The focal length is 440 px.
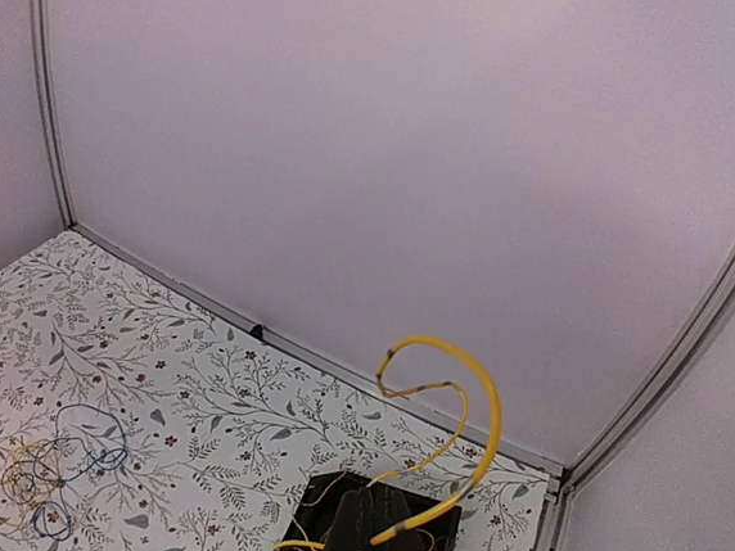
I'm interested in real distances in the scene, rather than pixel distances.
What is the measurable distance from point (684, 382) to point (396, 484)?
0.38 meters

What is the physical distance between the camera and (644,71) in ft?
1.02

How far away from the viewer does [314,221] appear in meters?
0.58

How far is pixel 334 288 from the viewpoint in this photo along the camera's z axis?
24.36 inches

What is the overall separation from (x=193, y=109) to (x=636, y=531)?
2.528 feet

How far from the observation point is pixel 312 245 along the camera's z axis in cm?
59.7

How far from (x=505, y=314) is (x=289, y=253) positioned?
0.31 metres

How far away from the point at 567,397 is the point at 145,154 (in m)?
0.76

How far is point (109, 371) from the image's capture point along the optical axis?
1.945 ft

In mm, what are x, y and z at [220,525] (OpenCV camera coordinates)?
(-177, 299, 447)

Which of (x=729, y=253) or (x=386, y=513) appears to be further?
(x=729, y=253)

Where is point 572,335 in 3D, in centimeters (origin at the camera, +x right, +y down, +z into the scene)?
(24.5, 7.1, 48.3)

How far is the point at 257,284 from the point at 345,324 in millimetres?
163

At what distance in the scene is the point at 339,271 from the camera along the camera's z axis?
1.962ft

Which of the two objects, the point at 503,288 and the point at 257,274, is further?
the point at 257,274

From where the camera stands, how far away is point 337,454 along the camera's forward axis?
21.97 inches

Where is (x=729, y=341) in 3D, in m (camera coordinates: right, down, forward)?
(0.363, 0.064, 0.333)

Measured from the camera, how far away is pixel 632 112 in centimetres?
33.6

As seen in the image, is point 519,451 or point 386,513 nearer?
point 386,513

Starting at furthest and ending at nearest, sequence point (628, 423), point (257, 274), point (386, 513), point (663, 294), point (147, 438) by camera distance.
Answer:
point (257, 274)
point (147, 438)
point (628, 423)
point (663, 294)
point (386, 513)

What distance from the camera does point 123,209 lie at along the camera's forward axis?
78.2 cm

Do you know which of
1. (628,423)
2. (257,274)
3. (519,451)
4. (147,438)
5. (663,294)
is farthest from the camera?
(257,274)

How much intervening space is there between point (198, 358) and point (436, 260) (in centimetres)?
40.1
